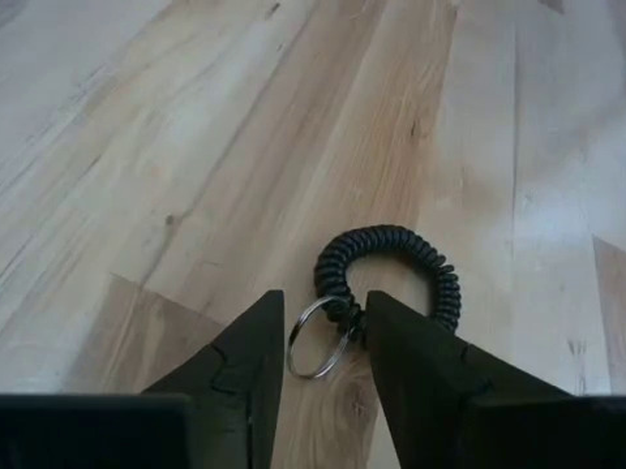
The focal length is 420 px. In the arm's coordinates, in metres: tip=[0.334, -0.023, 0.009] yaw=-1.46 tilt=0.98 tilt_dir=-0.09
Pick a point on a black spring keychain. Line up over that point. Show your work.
Black spring keychain: at (386, 240)
Spot straight below the gripper: (305, 339)
Gap right in the image: about 0.028 m
Gap up in the image: about 0.036 m
Image right, in the arm's axes = (cos(yaw), sin(yaw)) = (cos(-1.46), sin(-1.46)) = (0.111, -0.994)
Image up, in the arm's axes = (-sin(yaw), cos(yaw)) = (0.994, 0.111)
Move = gap right * image right + gap up * image up = 0.028 * (0.111, -0.994) + 0.036 * (0.994, 0.111) = (0.039, -0.024) m
New position = tip + move = (0.334, -0.023) + (0.039, -0.024) = (0.373, -0.047) m
Length of the move = sqrt(0.039^2 + (-0.024)^2) = 0.046 m
Lined up before moving (within 0.02 m)? 0.046 >= 0.02, so no
